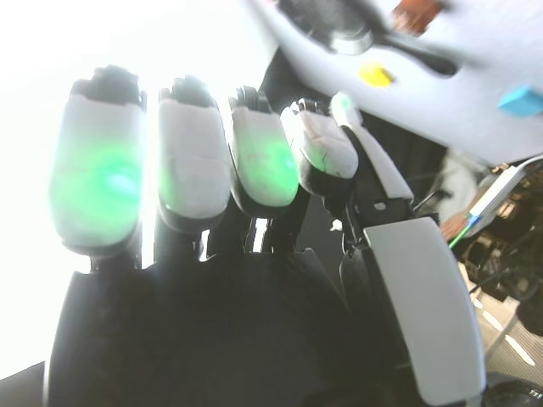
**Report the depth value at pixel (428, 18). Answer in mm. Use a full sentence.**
The estimated depth of pixel (428, 18) from the camera is 330 millimeters.

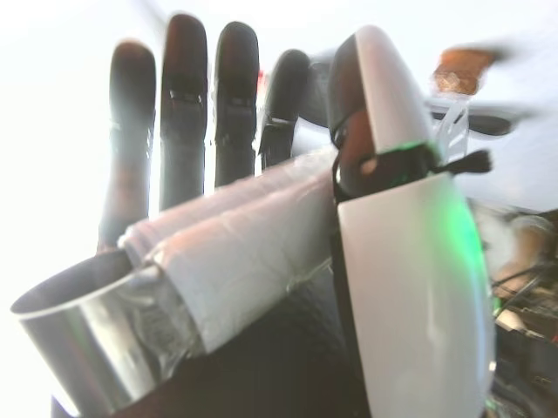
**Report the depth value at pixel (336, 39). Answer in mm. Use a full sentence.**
The estimated depth of pixel (336, 39) from the camera is 257 millimeters.

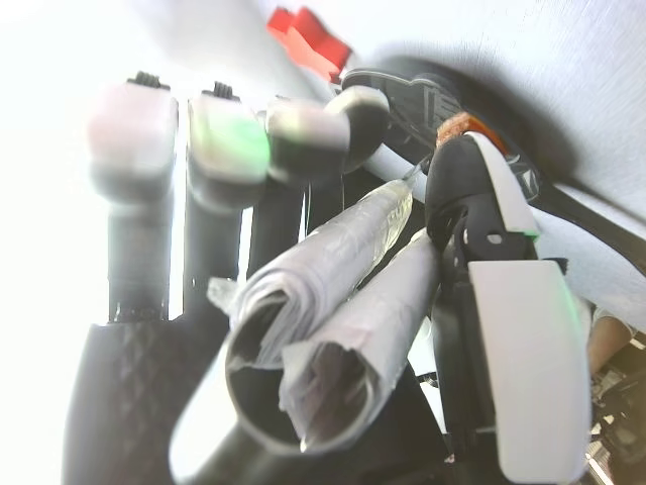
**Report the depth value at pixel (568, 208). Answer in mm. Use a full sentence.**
The estimated depth of pixel (568, 208) from the camera is 195 millimeters.

